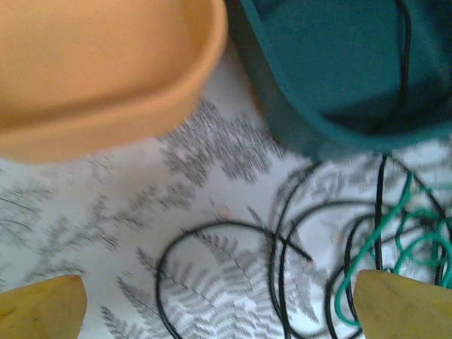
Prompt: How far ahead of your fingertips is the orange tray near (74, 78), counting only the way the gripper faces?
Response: 133 mm

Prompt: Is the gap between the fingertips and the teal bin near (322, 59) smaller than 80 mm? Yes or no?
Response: no

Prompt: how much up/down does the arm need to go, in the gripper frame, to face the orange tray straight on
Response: 49 mm up

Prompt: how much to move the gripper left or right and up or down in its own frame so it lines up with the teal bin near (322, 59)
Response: 74 mm right and 59 mm up

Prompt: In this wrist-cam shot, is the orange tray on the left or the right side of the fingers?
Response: left

